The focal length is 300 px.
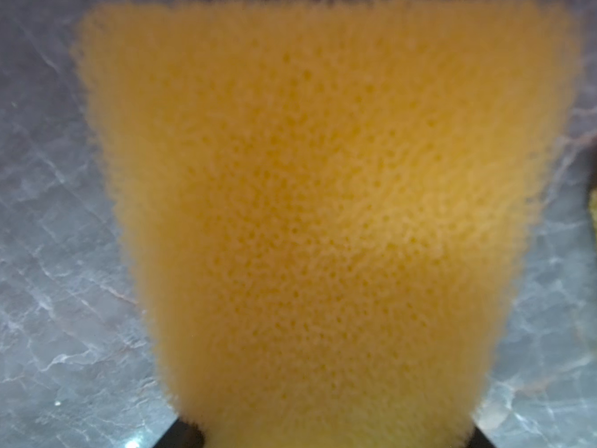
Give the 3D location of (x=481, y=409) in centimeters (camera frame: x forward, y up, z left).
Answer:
(9.3, -5.6, -5.9)

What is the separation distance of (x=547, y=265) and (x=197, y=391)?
102 millimetres

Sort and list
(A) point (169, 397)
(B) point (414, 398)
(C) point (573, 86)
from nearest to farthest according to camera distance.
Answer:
(C) point (573, 86) → (B) point (414, 398) → (A) point (169, 397)

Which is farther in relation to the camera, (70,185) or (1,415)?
(1,415)

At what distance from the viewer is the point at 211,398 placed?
0.290 feet

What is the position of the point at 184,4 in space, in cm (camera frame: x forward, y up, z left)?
(6.5, 4.3, 2.4)

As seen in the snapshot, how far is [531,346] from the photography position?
0.082 meters

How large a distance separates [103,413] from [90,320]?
42 mm

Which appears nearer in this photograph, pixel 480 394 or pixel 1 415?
pixel 480 394

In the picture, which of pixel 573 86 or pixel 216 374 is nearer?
pixel 573 86

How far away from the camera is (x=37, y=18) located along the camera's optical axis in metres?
0.070

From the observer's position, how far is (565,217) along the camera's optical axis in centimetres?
6.8

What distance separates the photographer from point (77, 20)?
0.069 m

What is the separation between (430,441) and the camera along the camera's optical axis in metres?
0.076

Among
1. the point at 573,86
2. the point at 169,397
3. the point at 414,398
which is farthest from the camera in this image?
the point at 169,397

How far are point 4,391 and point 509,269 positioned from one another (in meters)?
0.179

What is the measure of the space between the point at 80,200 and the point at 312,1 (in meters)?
0.076

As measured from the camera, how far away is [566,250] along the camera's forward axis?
0.232 feet

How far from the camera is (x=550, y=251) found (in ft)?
0.234

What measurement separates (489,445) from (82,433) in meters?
0.145

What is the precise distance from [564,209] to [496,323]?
0.033m

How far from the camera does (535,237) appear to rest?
0.232ft

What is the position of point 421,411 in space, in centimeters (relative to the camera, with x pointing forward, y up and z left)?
(7.8, -4.7, -3.3)
